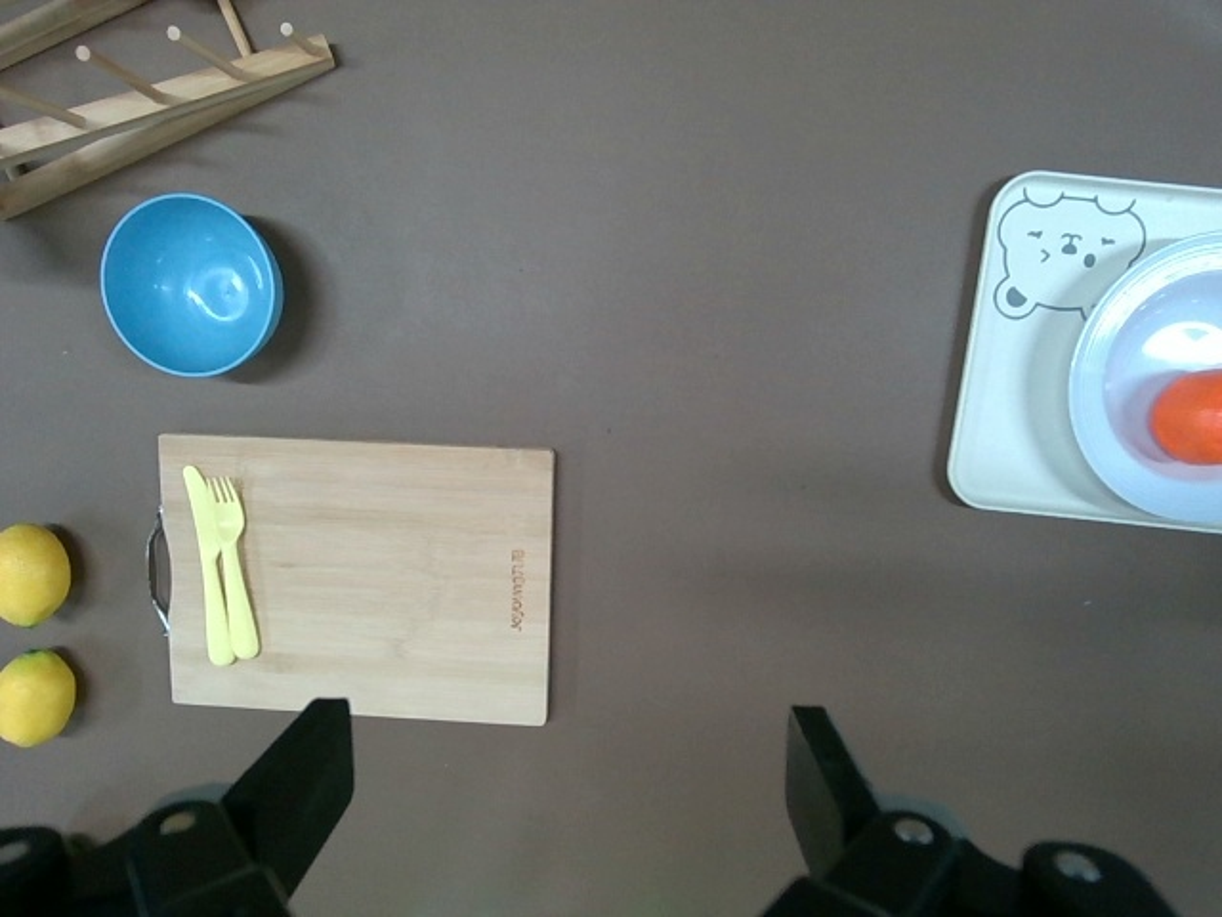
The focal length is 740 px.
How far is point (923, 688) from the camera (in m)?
0.629
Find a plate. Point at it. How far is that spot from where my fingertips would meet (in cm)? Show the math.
Where the fingertips would meet: pixel (570, 746), depth: about 16.4 cm
Plate: pixel (1152, 333), depth: about 58.5 cm
Ahead = object depth - fingertip depth = 58.5 - 16.4 = 42.1 cm
Right of the fingertips: about 43.8 cm
Down from the fingertips: about -16.9 cm
Straight-line distance = sqrt(ahead^2 + right^2 + down^2) = sqrt(42.1^2 + 43.8^2 + (-16.9)^2) = 63.1 cm
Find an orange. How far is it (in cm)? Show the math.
Location: (1186, 415)
Edges: (1185, 375), (1185, 461)
Size in pixels = 461 - 375 = 86 px
Actual size: about 6.7 cm
Distance = focal length * actual size / size in pixels = 740 * 6.7 / 86 = 57.7 cm
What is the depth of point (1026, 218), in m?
0.576
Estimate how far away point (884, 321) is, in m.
0.591
